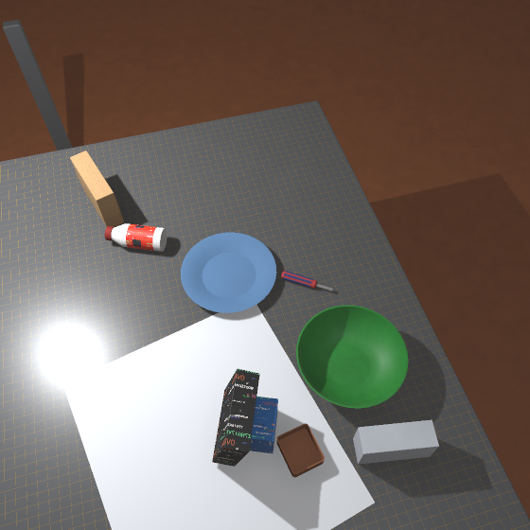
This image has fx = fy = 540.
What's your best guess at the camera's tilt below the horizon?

~56°.

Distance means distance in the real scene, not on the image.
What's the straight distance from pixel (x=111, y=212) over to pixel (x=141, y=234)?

~91 millimetres.

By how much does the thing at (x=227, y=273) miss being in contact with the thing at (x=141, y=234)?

~53 millimetres.

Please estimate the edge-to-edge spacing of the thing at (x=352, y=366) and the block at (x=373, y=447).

~34 millimetres.

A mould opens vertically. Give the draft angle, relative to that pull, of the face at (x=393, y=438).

~90°.

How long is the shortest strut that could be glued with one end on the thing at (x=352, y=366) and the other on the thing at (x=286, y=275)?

~71 millimetres.

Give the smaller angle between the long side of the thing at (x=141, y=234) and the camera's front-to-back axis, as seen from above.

~81°.

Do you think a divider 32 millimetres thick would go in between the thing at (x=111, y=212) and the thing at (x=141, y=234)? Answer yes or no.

No.

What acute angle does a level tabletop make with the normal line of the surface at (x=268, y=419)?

~90°.

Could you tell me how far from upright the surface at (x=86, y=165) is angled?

~90°.

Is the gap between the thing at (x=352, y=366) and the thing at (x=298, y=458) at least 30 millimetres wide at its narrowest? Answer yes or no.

Yes.

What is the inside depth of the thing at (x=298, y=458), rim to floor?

~21 millimetres.

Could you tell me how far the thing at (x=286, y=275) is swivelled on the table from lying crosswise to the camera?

~20°.

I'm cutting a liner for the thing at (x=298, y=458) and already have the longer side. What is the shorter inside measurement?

~55 millimetres.

